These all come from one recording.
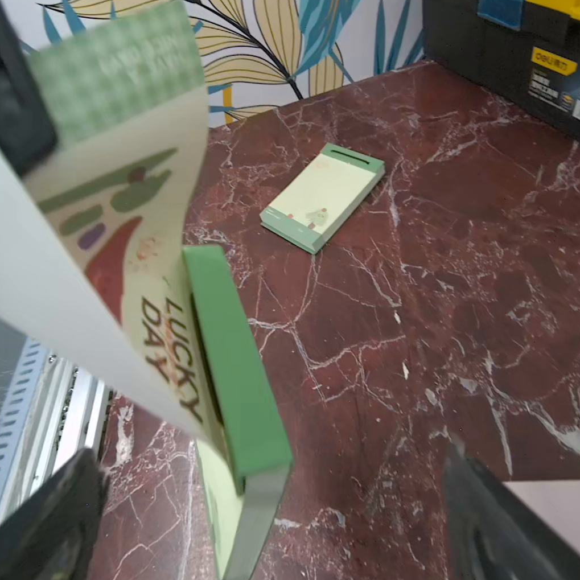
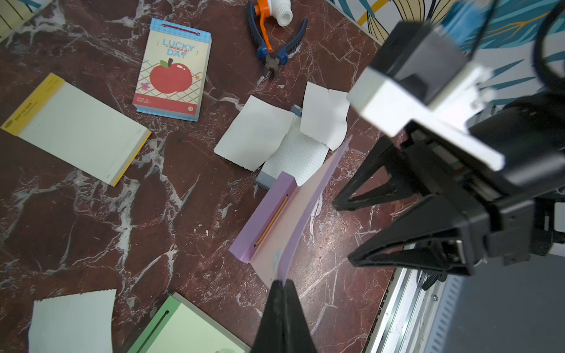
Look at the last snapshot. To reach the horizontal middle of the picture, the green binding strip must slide right.
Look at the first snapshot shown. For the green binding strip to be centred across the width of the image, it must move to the right.
